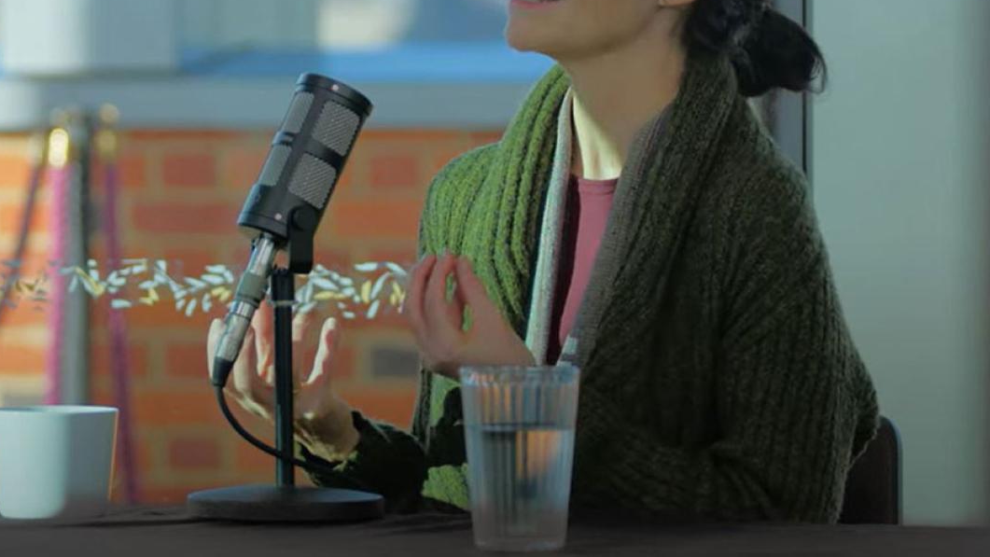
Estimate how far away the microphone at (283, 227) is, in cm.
440.4
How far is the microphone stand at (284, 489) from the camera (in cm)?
438.5
